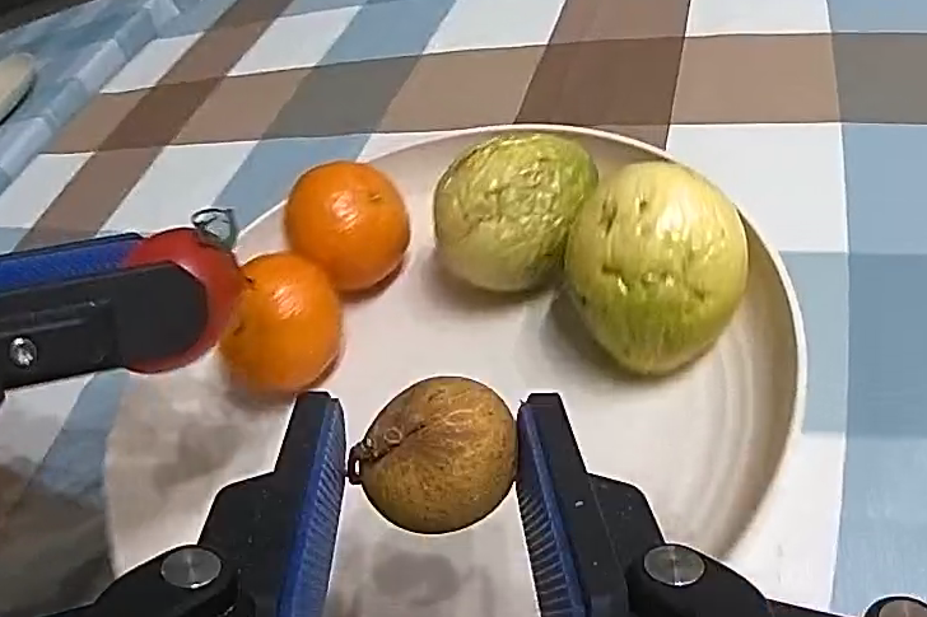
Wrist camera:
Estimate the small brown fruit at (437, 454)'s real width, not how big it looks in the image. In millimetres, please. Format: JSON -> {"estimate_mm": 28}
i need the depth for the small brown fruit at (437, 454)
In millimetres, please. Format: JSON -> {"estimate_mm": 121}
